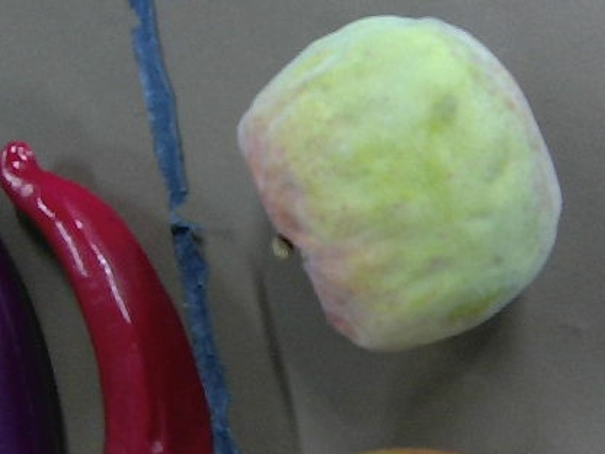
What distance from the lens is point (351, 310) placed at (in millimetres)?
143

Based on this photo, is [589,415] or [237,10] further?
[237,10]

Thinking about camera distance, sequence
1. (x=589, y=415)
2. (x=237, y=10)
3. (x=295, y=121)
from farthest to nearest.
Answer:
(x=237, y=10)
(x=589, y=415)
(x=295, y=121)

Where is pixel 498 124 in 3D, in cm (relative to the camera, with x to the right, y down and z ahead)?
(3.9, -2.1, 13.2)

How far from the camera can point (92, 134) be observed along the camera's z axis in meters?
0.217

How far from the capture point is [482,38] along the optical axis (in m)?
0.194

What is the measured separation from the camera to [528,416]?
0.622ft

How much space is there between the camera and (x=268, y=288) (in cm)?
20.5

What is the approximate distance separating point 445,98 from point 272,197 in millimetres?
41

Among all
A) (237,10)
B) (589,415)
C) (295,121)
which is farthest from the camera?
(237,10)

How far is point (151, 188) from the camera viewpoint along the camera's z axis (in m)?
0.213

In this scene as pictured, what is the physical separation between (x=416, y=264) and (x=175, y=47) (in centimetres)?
11.9

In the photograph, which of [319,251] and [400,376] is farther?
[400,376]

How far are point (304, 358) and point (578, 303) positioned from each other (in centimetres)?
8.1

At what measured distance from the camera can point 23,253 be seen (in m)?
0.221

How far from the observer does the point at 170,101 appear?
0.213 metres

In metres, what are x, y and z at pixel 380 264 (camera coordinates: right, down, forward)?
(0.016, 0.007, 0.135)

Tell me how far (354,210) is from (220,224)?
8.3 cm

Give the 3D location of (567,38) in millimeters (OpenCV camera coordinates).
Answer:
(77, -55, 189)

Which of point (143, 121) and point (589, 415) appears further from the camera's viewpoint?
point (143, 121)

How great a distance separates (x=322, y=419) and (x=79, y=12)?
0.486 ft

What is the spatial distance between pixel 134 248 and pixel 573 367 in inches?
5.14

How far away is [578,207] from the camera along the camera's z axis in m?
0.188
